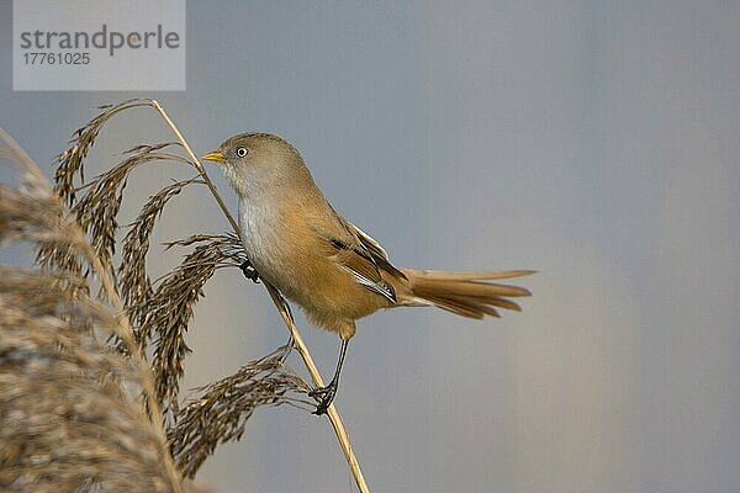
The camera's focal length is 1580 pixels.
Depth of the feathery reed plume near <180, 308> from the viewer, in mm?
around 568mm
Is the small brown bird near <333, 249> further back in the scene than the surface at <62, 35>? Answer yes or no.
no
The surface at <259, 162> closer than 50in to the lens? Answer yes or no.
yes
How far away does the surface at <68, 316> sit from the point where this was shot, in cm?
around 49cm
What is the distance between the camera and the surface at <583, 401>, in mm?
around 965mm
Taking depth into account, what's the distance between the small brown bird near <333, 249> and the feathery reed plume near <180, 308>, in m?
around 0.13m
